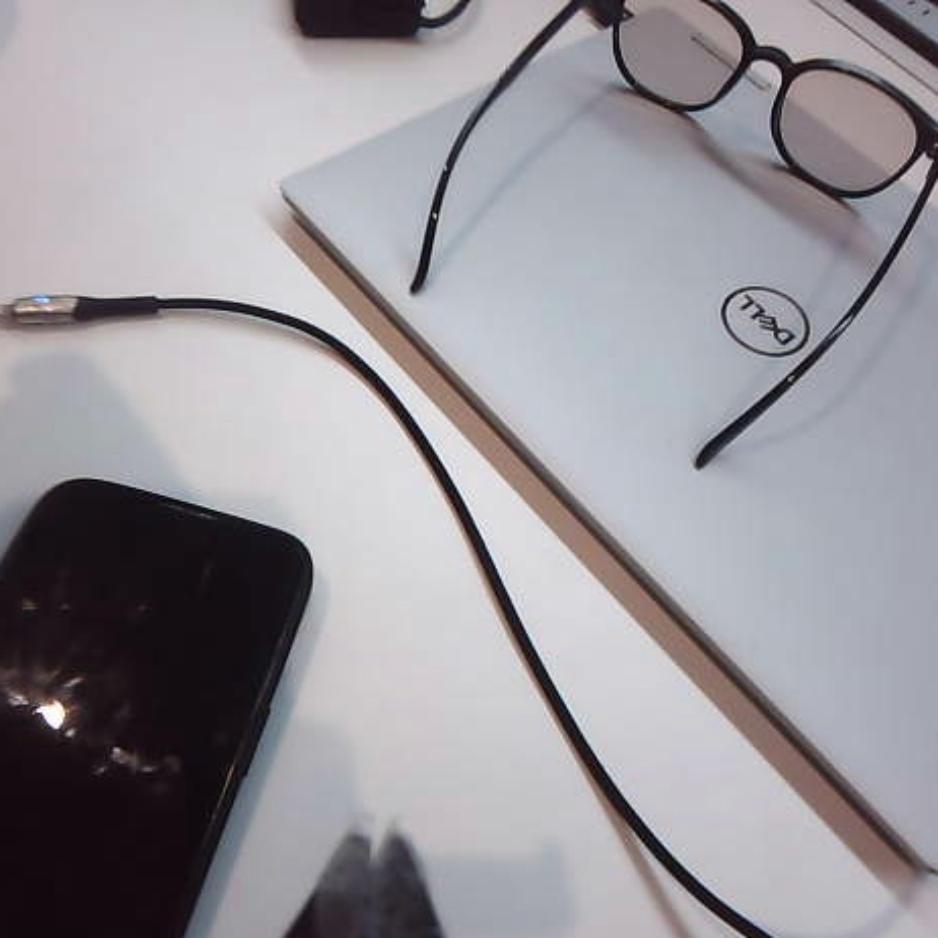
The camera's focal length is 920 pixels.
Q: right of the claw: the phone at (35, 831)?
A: Nope
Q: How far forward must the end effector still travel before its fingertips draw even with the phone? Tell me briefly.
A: Around 0.079m to go.
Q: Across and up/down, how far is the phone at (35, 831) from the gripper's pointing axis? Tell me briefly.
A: You'd move 0.091m left and 0.101m down.
